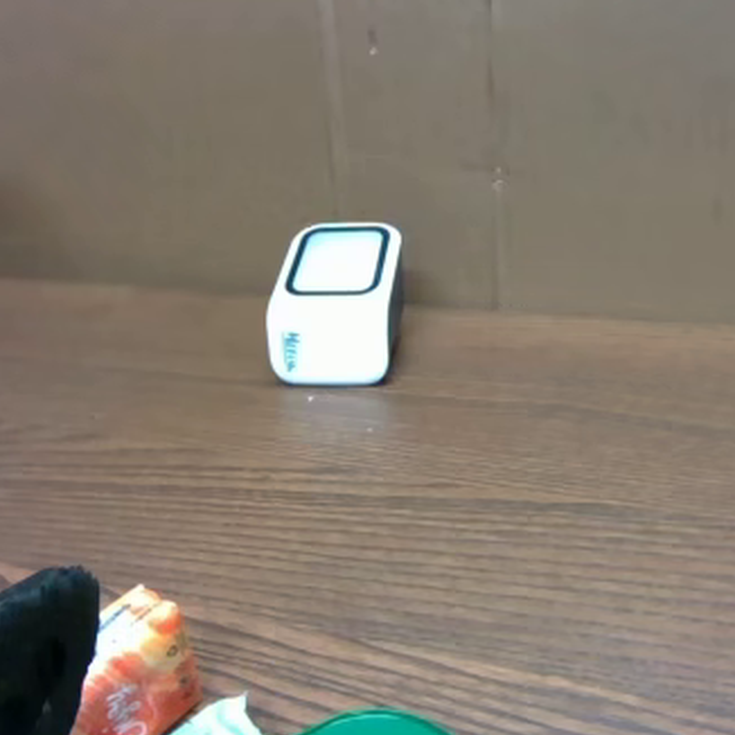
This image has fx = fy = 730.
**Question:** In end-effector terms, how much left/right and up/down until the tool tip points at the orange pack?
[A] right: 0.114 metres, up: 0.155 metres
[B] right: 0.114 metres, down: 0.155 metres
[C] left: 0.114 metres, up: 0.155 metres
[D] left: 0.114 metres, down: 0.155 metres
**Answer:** [D]

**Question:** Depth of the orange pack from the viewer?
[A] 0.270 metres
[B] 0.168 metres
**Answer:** [A]

